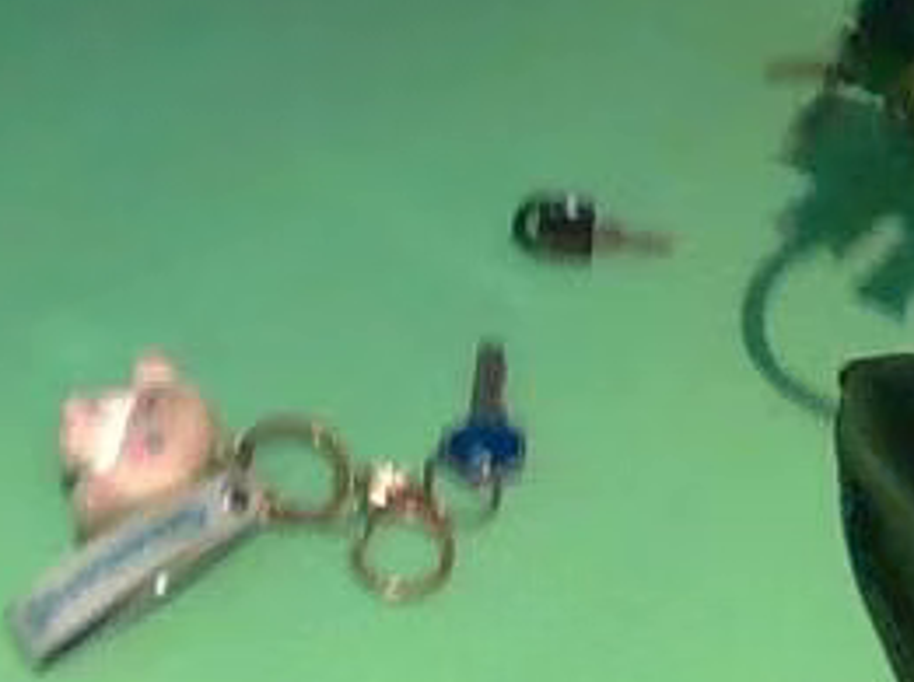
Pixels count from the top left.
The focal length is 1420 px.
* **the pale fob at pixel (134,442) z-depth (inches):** 12.5
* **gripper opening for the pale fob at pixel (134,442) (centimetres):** 3.6
